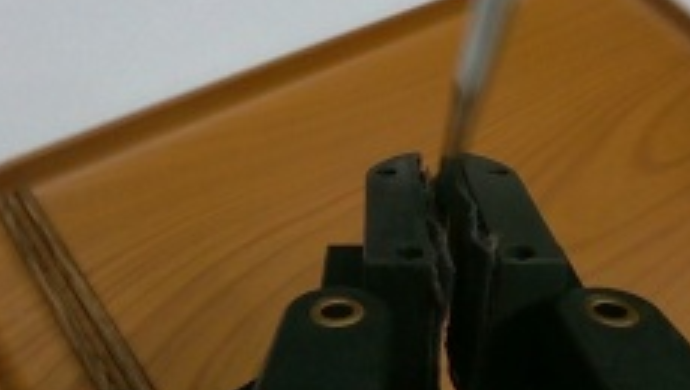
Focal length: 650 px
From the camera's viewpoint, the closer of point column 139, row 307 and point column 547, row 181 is point column 139, row 307.
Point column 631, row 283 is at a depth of twenty-six centimetres.
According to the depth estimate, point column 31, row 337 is twenty centimetres from the camera.
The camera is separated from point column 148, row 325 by twenty-one centimetres.
